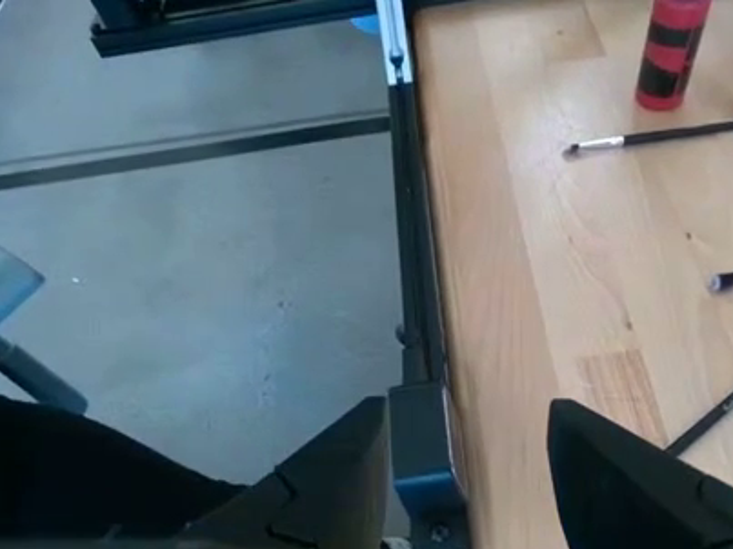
does the red paint bottle fall within 20 centimeters of gripper tips
Answer yes or no.
no
